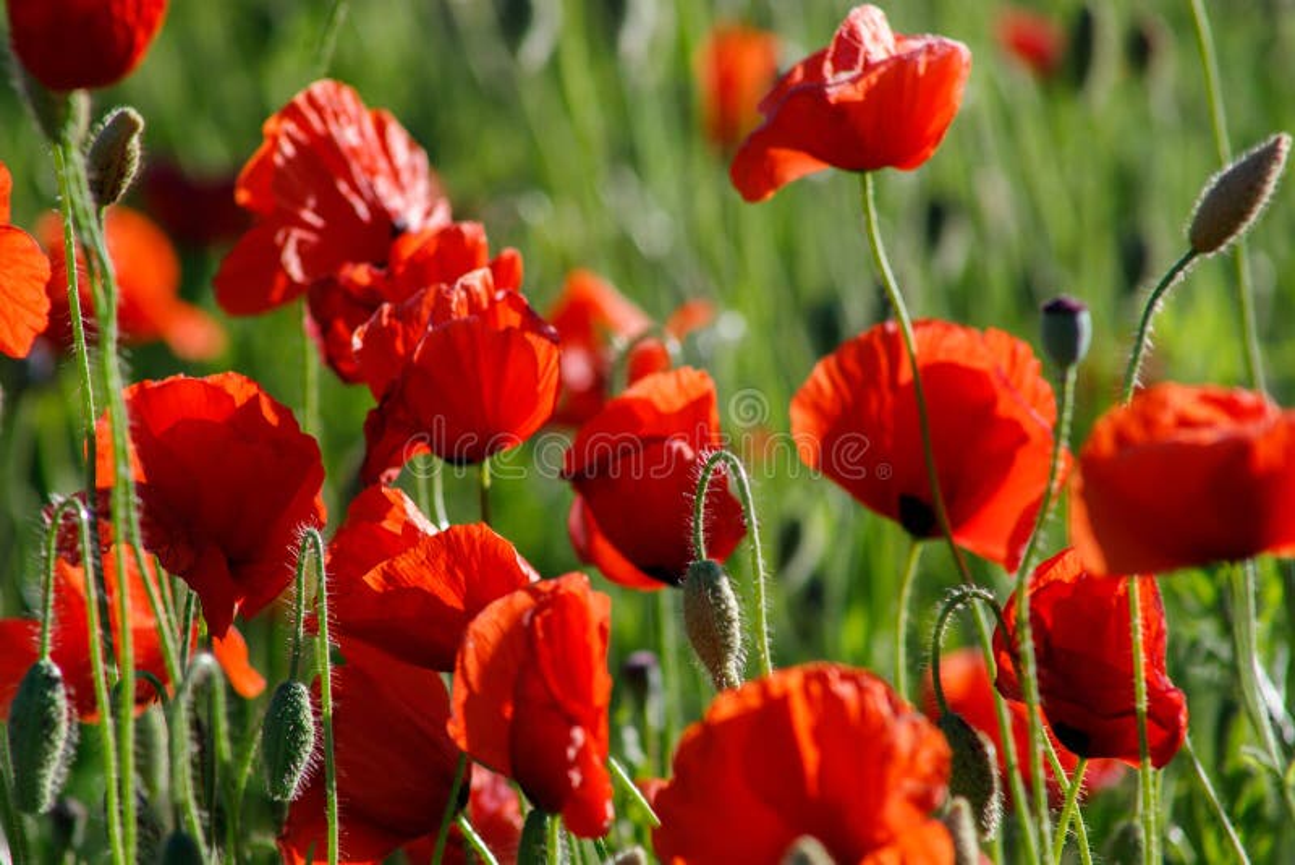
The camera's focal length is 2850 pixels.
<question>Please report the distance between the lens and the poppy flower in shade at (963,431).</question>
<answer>50.1 centimetres.</answer>
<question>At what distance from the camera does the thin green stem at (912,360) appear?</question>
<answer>47.4 centimetres.</answer>
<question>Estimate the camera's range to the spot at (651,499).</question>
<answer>50.4 centimetres.</answer>
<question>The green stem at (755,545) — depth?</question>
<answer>46.0 centimetres.</answer>
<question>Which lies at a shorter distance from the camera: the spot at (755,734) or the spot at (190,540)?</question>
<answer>The spot at (755,734).</answer>
